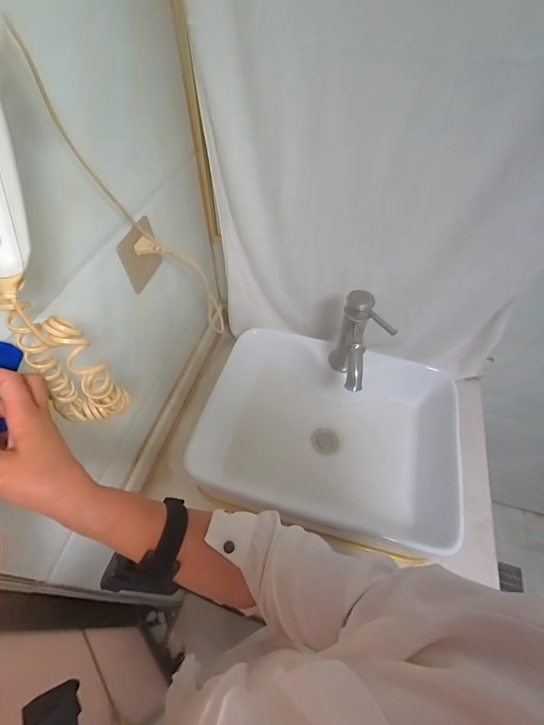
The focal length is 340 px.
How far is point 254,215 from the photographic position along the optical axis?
2.178ft

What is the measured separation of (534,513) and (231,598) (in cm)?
148.3

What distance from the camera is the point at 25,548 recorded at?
0.47m

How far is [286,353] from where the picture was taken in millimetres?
752

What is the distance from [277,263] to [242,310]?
6.11 inches

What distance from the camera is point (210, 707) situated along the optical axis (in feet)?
0.84

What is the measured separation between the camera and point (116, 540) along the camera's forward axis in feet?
1.02

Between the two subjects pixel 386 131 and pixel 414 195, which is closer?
pixel 386 131

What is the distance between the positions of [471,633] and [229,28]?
68.0 centimetres

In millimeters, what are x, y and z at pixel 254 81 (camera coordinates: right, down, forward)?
(-25, -409, 492)

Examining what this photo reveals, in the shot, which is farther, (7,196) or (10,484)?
(10,484)

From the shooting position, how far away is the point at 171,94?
0.53 meters

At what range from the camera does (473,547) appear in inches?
24.94

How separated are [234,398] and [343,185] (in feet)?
1.50

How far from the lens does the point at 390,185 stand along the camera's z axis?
0.56 meters

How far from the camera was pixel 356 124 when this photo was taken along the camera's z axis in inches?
20.43

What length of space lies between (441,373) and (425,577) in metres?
0.51

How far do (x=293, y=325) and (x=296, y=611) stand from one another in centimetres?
65.4

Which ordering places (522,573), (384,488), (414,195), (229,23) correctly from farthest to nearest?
(522,573), (384,488), (414,195), (229,23)

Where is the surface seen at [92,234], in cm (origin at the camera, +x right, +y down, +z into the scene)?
(-22.9, -16.4, 43.3)

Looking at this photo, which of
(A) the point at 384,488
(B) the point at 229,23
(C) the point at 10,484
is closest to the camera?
(C) the point at 10,484

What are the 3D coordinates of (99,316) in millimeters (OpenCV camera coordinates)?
(-245, -65, 480)
